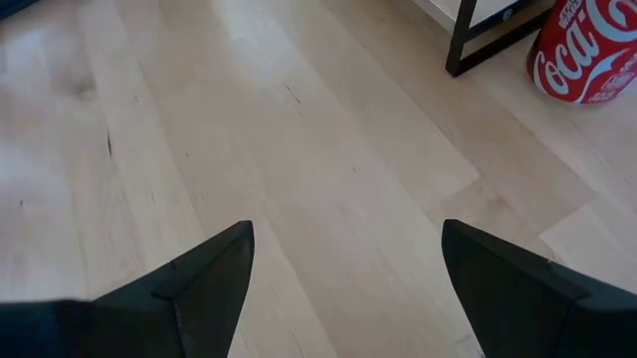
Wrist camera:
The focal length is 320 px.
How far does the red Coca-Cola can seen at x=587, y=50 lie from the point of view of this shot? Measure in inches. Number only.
7
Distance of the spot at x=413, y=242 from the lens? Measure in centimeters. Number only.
21
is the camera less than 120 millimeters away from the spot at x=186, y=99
no
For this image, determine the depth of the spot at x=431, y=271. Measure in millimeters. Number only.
199
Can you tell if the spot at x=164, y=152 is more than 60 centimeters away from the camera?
no
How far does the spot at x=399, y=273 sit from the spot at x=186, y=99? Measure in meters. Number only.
0.24
